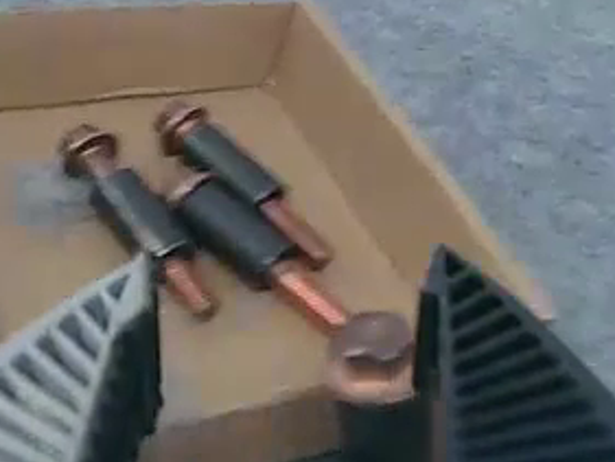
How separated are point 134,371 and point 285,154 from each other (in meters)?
0.276

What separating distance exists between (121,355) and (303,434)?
0.555ft

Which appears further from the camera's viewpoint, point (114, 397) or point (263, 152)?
point (263, 152)

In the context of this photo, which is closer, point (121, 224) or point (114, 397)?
point (114, 397)

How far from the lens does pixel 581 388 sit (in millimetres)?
98

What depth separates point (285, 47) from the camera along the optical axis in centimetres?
40.1

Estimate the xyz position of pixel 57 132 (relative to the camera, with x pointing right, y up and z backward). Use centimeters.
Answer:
(-9.3, 3.6, -36.4)

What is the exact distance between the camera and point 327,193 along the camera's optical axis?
379 mm

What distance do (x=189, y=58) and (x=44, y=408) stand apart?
29.9 cm

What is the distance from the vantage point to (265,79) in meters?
0.414

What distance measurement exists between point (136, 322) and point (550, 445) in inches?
1.92

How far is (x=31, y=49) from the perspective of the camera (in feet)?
1.151

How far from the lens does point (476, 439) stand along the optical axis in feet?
0.305

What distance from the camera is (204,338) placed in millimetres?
308

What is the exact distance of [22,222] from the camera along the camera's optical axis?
330 millimetres

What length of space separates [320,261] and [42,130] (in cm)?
11.5

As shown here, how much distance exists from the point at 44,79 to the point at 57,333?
27.1 centimetres

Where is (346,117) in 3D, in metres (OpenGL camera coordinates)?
(0.015, 0.043, -0.373)

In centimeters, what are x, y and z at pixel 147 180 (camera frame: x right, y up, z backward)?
(-5.7, 1.8, -35.3)

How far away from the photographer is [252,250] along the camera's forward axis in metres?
0.323
